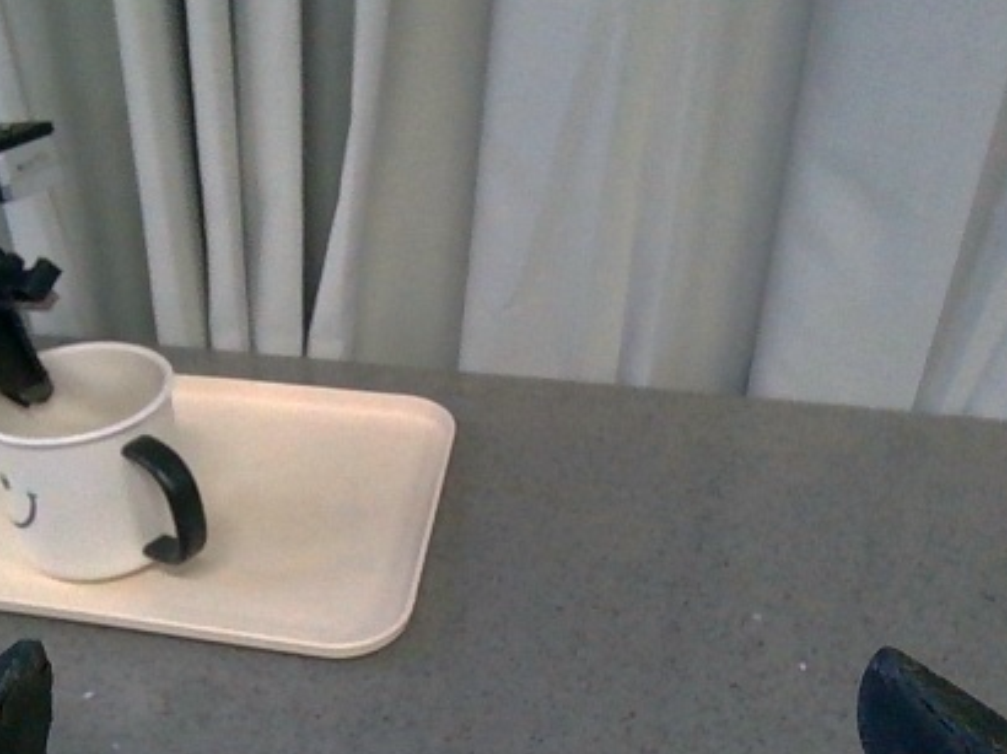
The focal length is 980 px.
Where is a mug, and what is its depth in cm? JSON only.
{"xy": [99, 499], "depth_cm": 44.0}
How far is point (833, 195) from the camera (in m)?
0.550
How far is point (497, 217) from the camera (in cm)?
60.2
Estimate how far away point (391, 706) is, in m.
0.415
